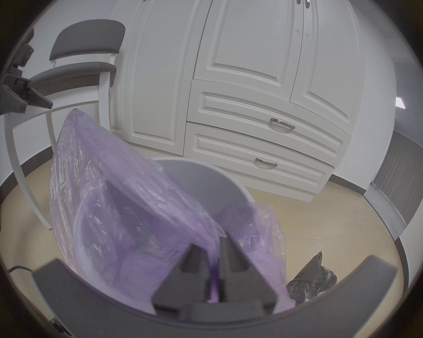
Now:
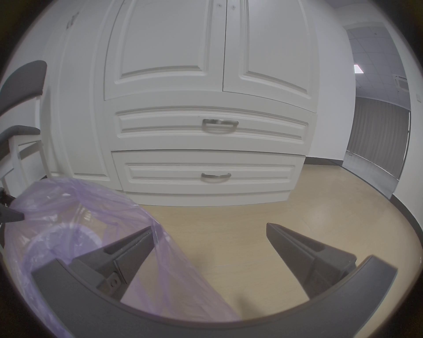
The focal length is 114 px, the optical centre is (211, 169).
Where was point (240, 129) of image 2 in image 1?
[294, 132]
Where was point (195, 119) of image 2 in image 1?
[265, 116]
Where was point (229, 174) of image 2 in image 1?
[276, 164]
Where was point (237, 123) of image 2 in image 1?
[294, 127]
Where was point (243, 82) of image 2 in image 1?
[304, 99]
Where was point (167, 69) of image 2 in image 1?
[253, 72]
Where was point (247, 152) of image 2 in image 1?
[294, 151]
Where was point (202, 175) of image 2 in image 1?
[256, 159]
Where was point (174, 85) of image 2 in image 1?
[256, 86]
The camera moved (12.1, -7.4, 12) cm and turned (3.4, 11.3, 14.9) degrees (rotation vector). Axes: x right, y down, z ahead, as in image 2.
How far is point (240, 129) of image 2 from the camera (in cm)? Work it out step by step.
Same point in image 1: (294, 132)
Lens distortion: too large to triangulate
Estimated depth ≈ 34.6 cm
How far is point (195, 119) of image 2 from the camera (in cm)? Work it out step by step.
Same point in image 1: (265, 116)
Lens distortion: too large to triangulate
Estimated depth ≈ 32.1 cm
